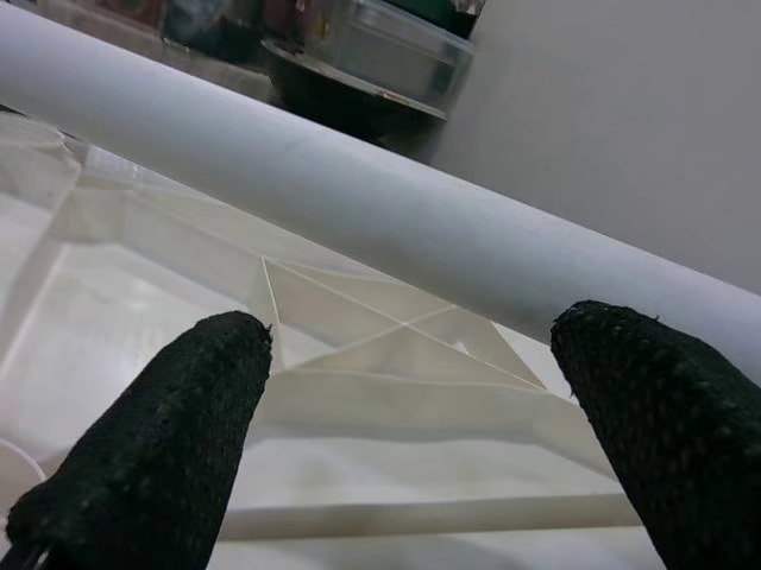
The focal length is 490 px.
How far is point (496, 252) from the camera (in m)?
0.11
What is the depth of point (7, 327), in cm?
20.4
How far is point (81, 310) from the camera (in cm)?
23.7
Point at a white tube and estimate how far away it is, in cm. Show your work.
Position in the image: (505, 260)
Edges: (354, 258), (394, 156)
Apparent size = sqrt((394 - 354)**2 + (258 - 156)**2) = 110 px
Actual size ~ 2.6 cm
Depth = focal length * actual size / apparent size = 490 * 2.6 / 110 = 11.6 cm
